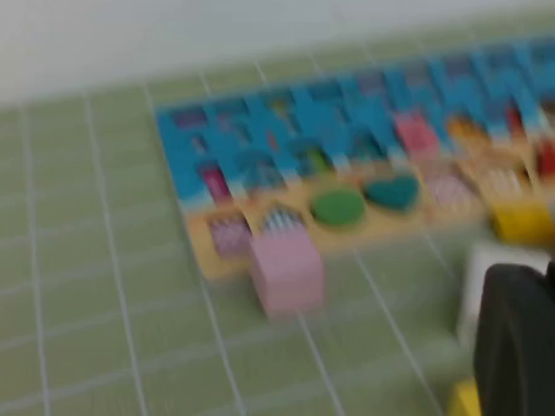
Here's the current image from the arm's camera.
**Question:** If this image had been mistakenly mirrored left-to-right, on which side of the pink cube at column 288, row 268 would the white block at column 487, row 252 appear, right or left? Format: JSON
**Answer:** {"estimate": "left"}

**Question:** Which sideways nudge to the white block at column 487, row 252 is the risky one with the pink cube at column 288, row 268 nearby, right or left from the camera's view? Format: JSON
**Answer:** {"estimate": "left"}

